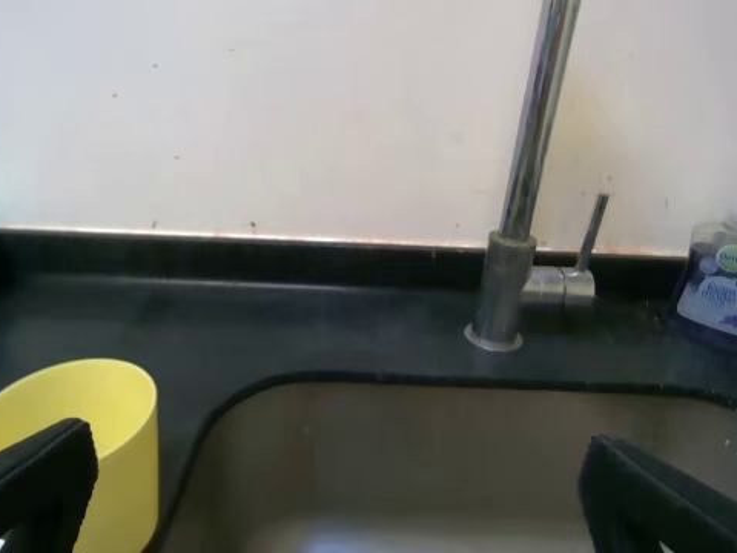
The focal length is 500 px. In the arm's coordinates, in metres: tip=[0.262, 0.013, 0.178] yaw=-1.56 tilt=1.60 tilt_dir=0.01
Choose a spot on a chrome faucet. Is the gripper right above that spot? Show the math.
Chrome faucet: at (528, 169)
Spot straight below the gripper: below the image
Gap right in the image ≈ 0.130 m
Gap up in the image ≈ 0.288 m
Image right, in the arm's axes = (cos(yaw), sin(yaw)) = (cos(-1.56), sin(-1.56)) = (0.011, -1.000)
Image up, in the arm's axes = (-sin(yaw), cos(yaw)) = (1.000, 0.011)
Move = gap right * image right + gap up * image up = 0.130 * (0.011, -1.000) + 0.288 * (1.000, 0.011) = (0.289, -0.127) m
Goal = tip + move = (0.262, 0.013) + (0.289, -0.127) = (0.551, -0.114) m
Length of the move = sqrt(0.289^2 + (-0.127)^2) = 0.316 m
Lined up (within 0.02 m)? 0.316 >= 0.02, so no
